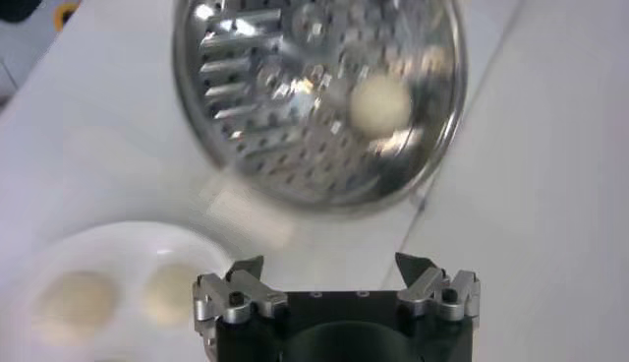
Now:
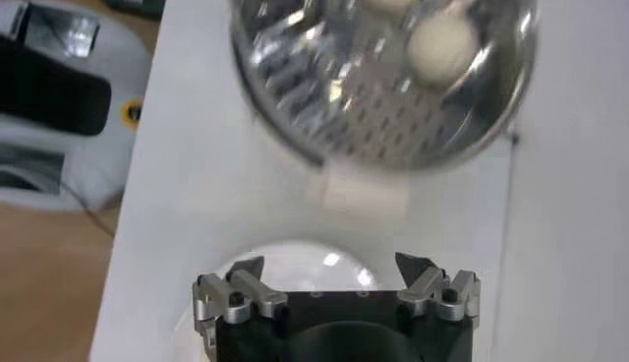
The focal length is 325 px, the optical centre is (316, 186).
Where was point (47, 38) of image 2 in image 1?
out of view
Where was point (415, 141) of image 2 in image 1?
[325, 179]
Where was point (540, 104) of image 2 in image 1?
[452, 183]
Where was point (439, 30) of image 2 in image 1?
[382, 90]
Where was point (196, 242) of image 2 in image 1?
[75, 194]
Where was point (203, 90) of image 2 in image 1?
[145, 42]
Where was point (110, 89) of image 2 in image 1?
out of view
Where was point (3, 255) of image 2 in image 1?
out of view
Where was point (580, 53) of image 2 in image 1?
[496, 155]
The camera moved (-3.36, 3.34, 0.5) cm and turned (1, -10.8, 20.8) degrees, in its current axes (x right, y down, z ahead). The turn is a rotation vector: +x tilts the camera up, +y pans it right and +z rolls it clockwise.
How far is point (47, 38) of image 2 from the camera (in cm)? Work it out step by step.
Same point in image 1: out of view, so can't triangulate
Estimated depth ≈ 89.1 cm
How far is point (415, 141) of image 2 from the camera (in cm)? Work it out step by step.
Same point in image 1: (325, 179)
Lens distortion: small
Corrected for the turn = (325, 179) rotated by (-1, 10.8, -20.8) degrees = (384, 170)
Disparity in x = 384 − 415 = -31 px
Pixels from centre = 384 − 316 = 68 px
Depth = (focal length × move right − pixels from centre × move ahead) / disparity = (325 × (-3.36) − 68 × 0.5) / (-31) = (-1092 − 34) / (-31) = -1126 / (-31) = 36.3 cm
